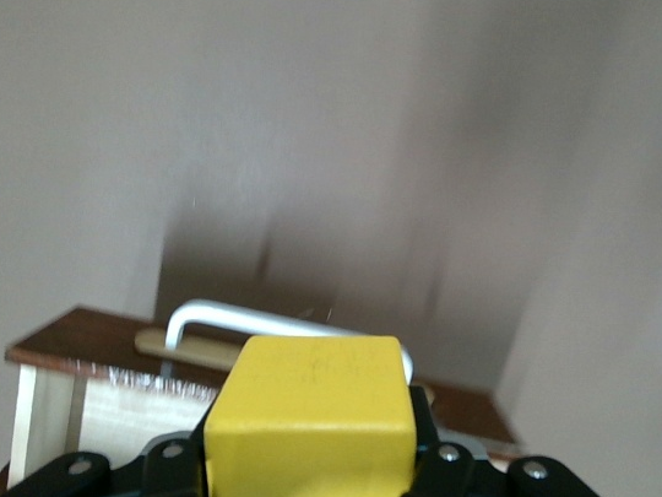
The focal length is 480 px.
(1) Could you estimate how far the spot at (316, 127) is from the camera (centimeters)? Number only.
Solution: 43.6
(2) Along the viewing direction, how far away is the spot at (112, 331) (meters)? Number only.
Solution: 0.341
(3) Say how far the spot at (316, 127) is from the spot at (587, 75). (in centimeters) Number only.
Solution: 25.1
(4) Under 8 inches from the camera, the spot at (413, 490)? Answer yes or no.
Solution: Yes
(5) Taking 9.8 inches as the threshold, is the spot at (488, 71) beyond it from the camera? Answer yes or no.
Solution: Yes
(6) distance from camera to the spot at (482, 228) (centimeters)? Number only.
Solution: 45.6
